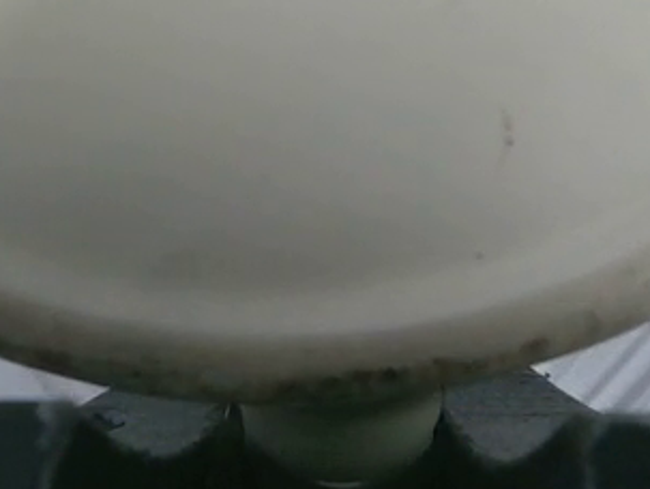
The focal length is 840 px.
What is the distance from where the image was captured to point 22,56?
5.7 cm

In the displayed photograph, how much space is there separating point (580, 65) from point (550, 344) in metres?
0.018

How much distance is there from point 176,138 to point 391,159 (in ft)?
0.048

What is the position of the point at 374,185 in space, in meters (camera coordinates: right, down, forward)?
(0.003, -0.004, 0.056)

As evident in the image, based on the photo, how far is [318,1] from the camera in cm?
5.4

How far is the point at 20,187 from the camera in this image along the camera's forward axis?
0.058 m

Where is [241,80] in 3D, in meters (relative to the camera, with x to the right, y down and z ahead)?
(-0.006, -0.011, 0.056)

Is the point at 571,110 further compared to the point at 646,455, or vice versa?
the point at 571,110

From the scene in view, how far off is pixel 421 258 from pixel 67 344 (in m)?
0.025

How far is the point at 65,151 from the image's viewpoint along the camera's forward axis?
0.058 meters

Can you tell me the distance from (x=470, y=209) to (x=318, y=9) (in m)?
0.017

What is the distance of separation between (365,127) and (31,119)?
0.023m

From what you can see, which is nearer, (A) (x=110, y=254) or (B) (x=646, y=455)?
(B) (x=646, y=455)

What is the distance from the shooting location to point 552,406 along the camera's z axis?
3.17 inches

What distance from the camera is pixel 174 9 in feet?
0.181

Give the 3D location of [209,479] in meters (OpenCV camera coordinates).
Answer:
(-0.008, 0.017, 0.063)

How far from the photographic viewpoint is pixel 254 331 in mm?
58

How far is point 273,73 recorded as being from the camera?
0.182 feet

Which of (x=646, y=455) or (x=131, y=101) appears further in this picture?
(x=131, y=101)

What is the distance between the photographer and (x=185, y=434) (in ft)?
0.229
